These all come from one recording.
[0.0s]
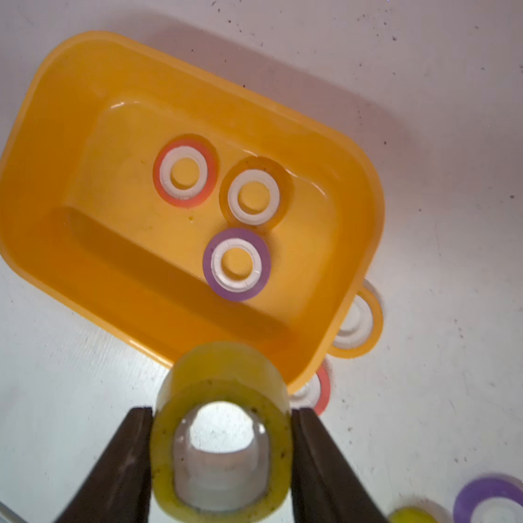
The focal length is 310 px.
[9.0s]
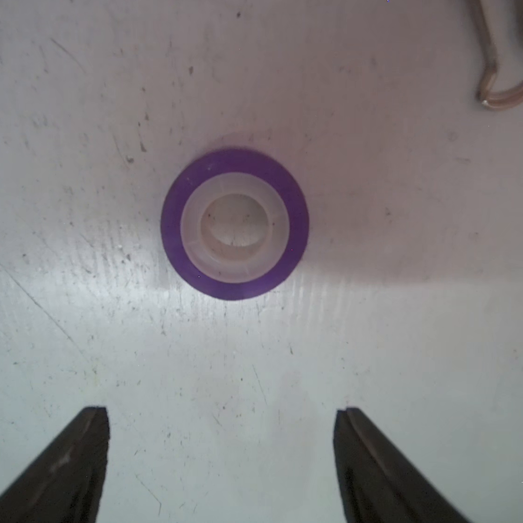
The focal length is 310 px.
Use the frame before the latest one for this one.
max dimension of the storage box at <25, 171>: 30.0 centimeters.
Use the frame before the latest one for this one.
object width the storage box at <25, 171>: 16.5 centimeters.
